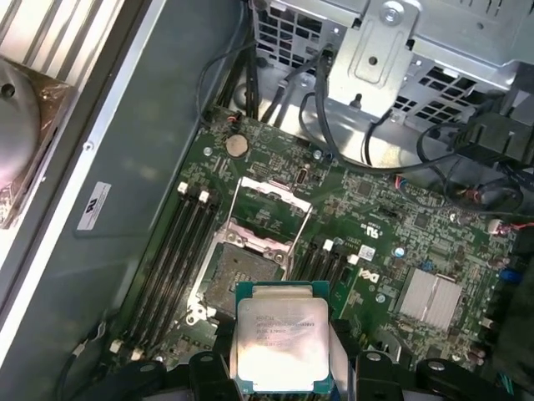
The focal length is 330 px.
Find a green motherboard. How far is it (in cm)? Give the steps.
Location: (397, 248)
Edges: (181, 169), (484, 311)
Apparent span = √((484 − 181)² + (311 − 169)²) = 335 px
Real span ≈ 30.0 cm
Depth = focal length × real span / apparent span = 330 × 30.0 / 335 = 29.6 cm
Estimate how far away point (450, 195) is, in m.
0.30
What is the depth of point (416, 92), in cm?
27.2
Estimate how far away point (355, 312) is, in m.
0.29
